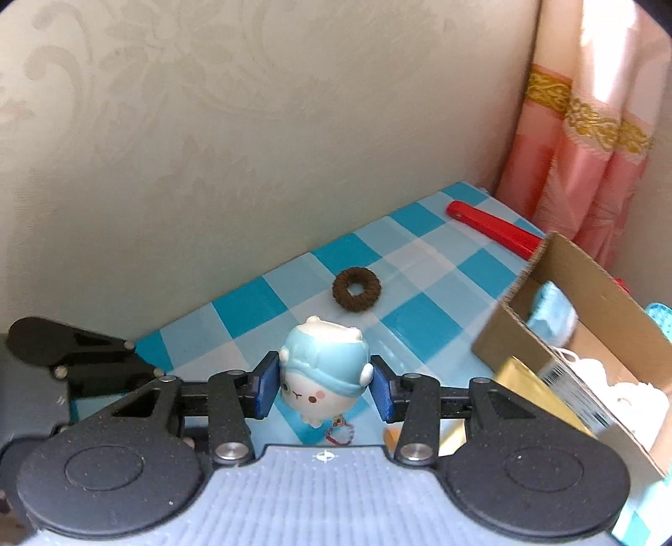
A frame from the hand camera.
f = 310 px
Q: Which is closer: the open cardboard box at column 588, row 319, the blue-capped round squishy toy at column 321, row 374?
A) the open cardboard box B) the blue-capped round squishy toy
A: B)
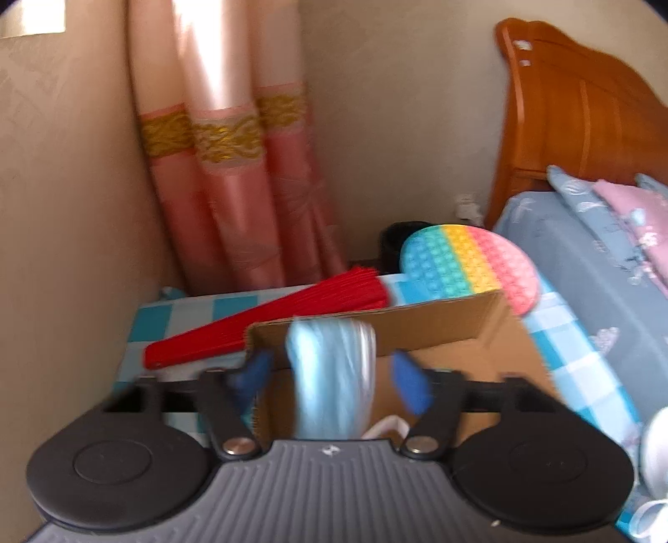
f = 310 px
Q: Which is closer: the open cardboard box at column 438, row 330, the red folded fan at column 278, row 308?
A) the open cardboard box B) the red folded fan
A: A)
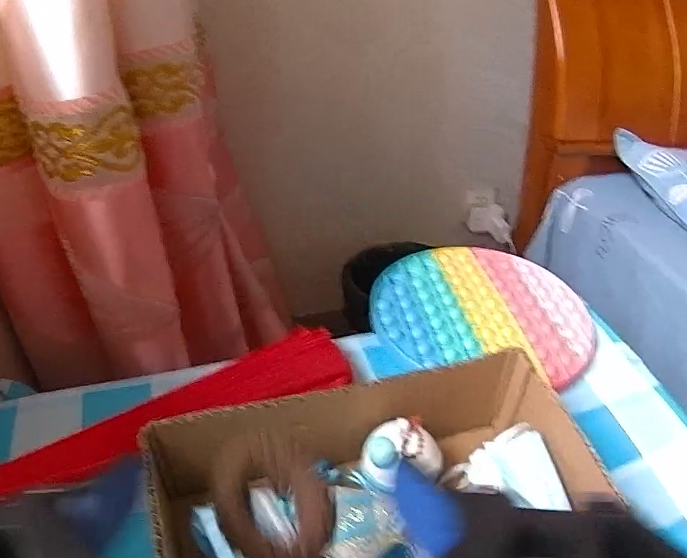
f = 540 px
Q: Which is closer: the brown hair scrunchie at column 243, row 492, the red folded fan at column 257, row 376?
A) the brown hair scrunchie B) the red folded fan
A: A)
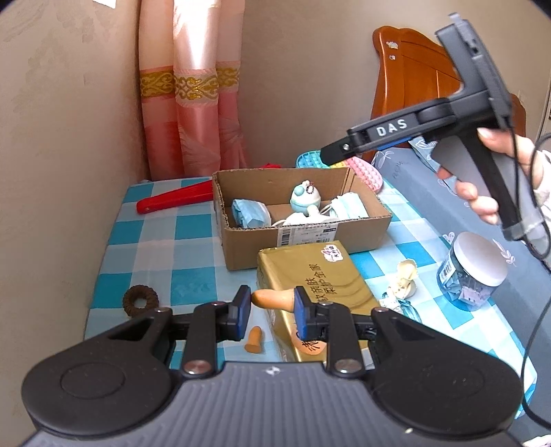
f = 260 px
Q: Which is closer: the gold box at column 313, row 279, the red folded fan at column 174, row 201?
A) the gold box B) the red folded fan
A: A)
